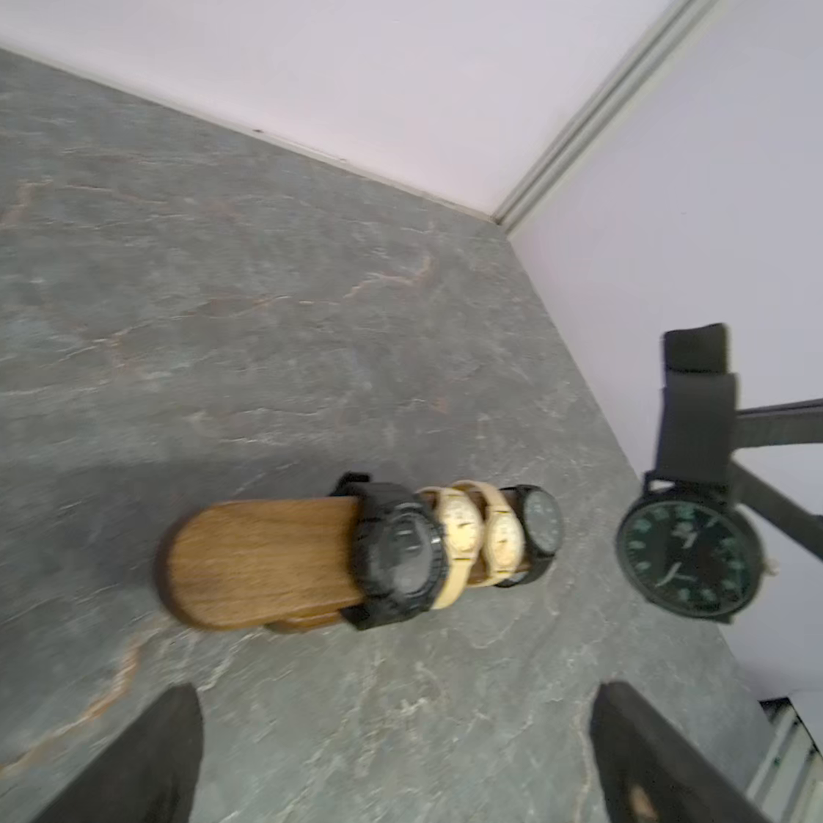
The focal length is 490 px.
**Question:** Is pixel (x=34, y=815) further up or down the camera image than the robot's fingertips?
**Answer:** Down.

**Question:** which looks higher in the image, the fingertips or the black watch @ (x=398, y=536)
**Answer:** The black watch @ (x=398, y=536).

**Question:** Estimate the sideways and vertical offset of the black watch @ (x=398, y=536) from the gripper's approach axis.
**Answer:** Right: 0.5 centimeters / down: 6.0 centimeters.

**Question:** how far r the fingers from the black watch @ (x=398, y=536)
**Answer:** About 14.3 centimeters.

